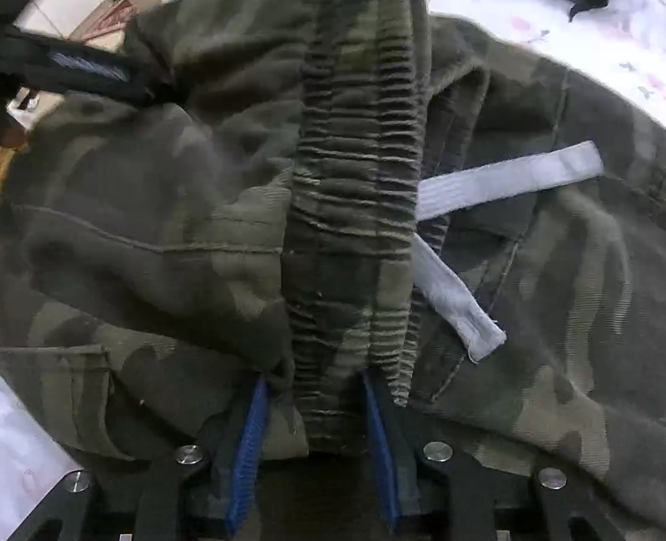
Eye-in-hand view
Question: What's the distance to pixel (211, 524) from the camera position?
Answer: 2.3 inches.

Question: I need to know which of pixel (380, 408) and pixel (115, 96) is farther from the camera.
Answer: Pixel (115, 96).

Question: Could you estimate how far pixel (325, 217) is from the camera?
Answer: 4.3 inches.

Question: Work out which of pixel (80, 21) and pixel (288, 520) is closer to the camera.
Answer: Pixel (288, 520).

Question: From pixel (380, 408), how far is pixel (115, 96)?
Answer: 6.8 inches.

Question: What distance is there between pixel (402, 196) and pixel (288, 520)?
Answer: 4.7 inches.

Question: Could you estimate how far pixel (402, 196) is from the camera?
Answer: 4.3 inches.

